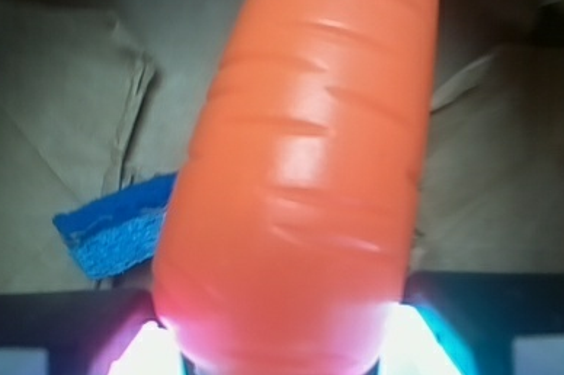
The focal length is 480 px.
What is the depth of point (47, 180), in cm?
17.0
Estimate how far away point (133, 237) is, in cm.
14.0
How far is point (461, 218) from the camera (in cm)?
17.3
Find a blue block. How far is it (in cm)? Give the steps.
Pixel: (115, 233)
Endpoints: (112, 194), (141, 264)
Size in pixels = √((141 − 112)² + (264 − 194)²) = 76 px
Physical size ≈ 2.3 cm
Depth = focal length × physical size / size in pixels = 480 × 2.3 / 76 = 14.5 cm
